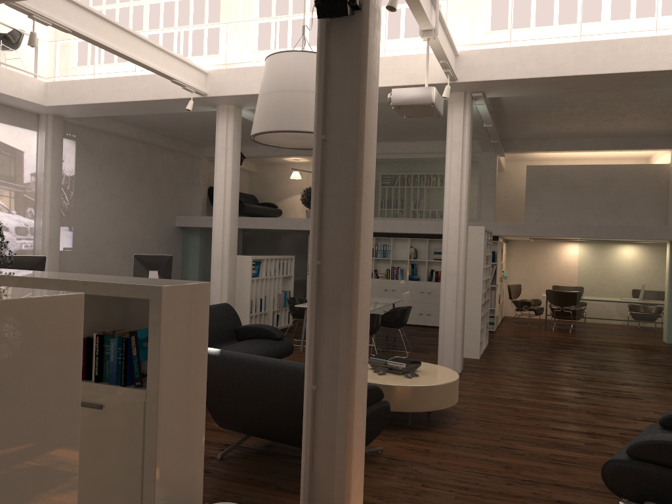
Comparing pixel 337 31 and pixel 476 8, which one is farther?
pixel 476 8

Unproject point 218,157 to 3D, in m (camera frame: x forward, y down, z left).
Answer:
(11.93, -1.93, 2.41)

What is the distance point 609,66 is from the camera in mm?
8877

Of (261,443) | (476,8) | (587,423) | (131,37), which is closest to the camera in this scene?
(261,443)

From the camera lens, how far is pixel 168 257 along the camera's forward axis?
13862 millimetres

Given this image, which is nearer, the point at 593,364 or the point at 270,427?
the point at 270,427

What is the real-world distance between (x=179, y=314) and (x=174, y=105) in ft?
30.9

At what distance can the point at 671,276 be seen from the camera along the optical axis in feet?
47.3

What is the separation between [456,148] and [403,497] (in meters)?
6.72

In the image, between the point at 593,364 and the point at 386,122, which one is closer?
the point at 593,364

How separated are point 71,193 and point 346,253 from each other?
12.3 m

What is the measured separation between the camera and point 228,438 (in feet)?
21.4

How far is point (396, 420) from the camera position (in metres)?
7.42

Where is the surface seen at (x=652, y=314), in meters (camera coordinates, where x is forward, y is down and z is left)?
(14.55, 1.55, -7.92)

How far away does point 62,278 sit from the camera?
12.5ft

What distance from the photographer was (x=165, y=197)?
18.2 m

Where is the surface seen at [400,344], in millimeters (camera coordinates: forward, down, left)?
(13339, 2113, -1482)

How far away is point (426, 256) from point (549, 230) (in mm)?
3495

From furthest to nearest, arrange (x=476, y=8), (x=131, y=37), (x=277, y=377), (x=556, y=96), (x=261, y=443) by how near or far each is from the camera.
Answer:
(x=556, y=96), (x=476, y=8), (x=131, y=37), (x=261, y=443), (x=277, y=377)

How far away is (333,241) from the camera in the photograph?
440 cm

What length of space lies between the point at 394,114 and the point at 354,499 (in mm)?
10604

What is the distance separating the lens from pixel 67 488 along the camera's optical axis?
112 inches

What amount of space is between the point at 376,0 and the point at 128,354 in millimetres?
3170
